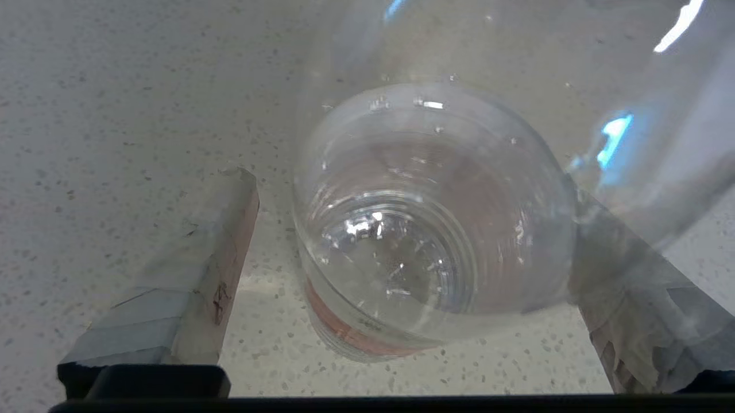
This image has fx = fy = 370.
### How far does the spot at pixel column 58, row 264 lie from the point of view of this shot?
roughly 18.1 centimetres

### Find the real distance, not the image one, between the spot at pixel column 491, row 71 and the spot at pixel column 265, row 341.
roughly 22.2 centimetres

### Tell me the distance from the viewpoint to the spot at pixel column 178, row 101.
roughly 23.3 centimetres

### What is the depth value of the spot at pixel column 706, row 214?
roughly 23.2 centimetres

### Which is closer to where the photo was taken from, the spot at pixel column 80, row 272 or the spot at pixel column 657, row 127?
the spot at pixel column 80, row 272

### what depth is the spot at pixel column 265, row 341 at
roughly 17.2 centimetres

